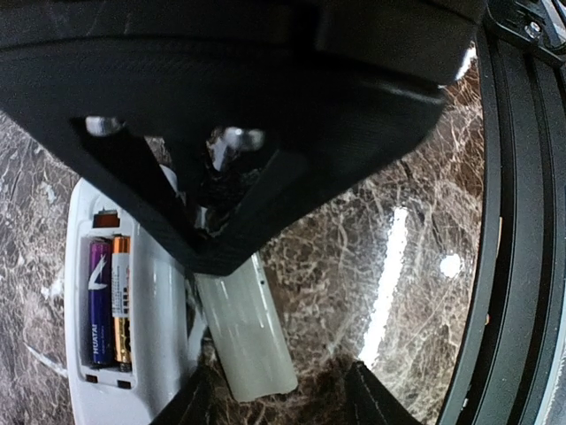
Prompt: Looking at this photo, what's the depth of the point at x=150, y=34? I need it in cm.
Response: Its depth is about 2.6 cm.

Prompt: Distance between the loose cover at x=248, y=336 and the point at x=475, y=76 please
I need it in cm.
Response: Straight line: 16.8 cm.

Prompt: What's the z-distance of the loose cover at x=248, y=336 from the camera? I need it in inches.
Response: 4.0 in, roughly.

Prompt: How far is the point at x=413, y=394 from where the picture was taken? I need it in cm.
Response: Looks like 9.2 cm.

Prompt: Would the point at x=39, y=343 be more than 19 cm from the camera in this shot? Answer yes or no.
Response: no

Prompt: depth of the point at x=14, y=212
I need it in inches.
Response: That's 4.7 in.

